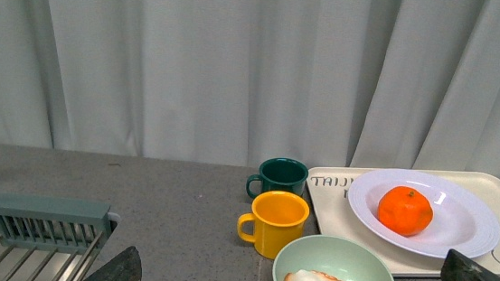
the orange at [405, 210] how wide
Use centimetres. No need to be exact. Reply in plain English.
From the image, the width of the orange at [405, 210] is estimated at 8 centimeters.
So how far away from us is the plate at [464, 226] in this picture? Use centimetres. No need to be exact. Reply in plain English.
The plate at [464, 226] lies at roughly 58 centimeters from the camera.
What distance separates the plate at [464, 226] from the orange at [405, 210]? Use centimetres. No need to be exact. Reply in plain English.
The plate at [464, 226] and the orange at [405, 210] sit about 13 centimeters from each other.
